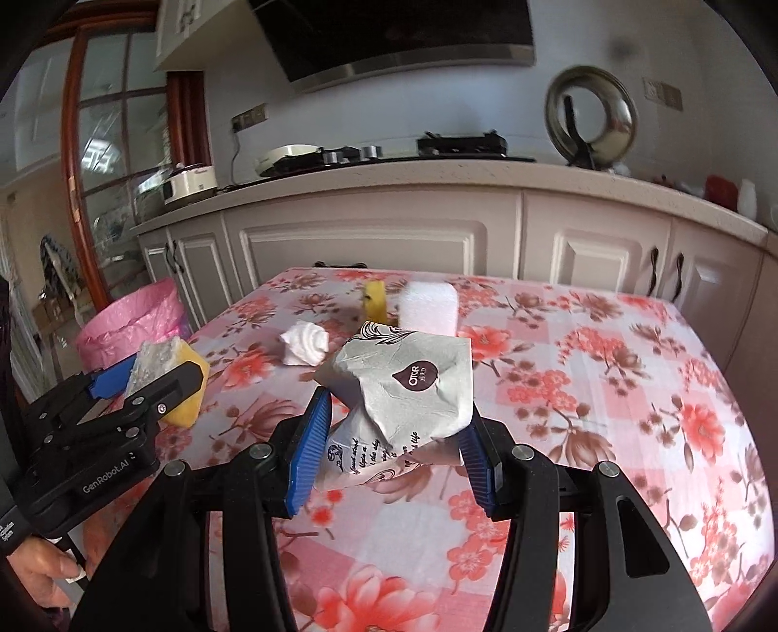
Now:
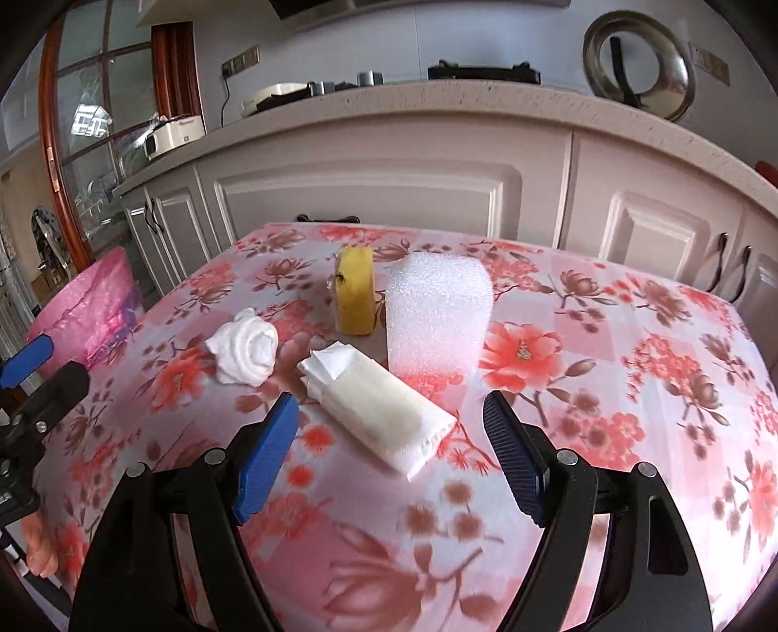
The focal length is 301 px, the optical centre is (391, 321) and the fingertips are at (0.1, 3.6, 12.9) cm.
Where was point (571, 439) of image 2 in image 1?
[515, 382]
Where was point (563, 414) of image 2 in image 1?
[510, 370]
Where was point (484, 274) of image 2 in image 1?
[459, 299]
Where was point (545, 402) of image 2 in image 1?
[498, 365]
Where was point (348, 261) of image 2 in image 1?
[371, 288]
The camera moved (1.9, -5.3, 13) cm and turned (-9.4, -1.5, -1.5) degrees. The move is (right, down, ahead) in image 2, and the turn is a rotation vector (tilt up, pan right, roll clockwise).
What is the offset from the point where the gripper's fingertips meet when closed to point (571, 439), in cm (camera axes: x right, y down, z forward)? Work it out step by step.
In image 1: (515, 382)
Lens distortion: too large to triangulate
Estimated depth ~ 14.9 cm
Right of the camera ~ 10.9 cm
Down from the camera ~ 7.2 cm
From the fingertips = (right, down, depth) - fingertips = (10.9, 7.2, 14.9) - (0.1, 3.6, 12.9) = (10.8, 3.6, 2.0) cm
Is that point where the fingertips would close? no
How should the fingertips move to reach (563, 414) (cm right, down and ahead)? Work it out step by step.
In image 1: (510, 370)
Lens distortion: too large to triangulate
Estimated depth ~ 16.4 cm
Right of the camera ~ 11.1 cm
Down from the camera ~ 6.0 cm
From the fingertips = (right, down, depth) - fingertips = (11.1, 6.0, 16.4) - (0.1, 3.6, 12.9) = (11.0, 2.4, 3.5) cm
Is that point where the fingertips would close? no
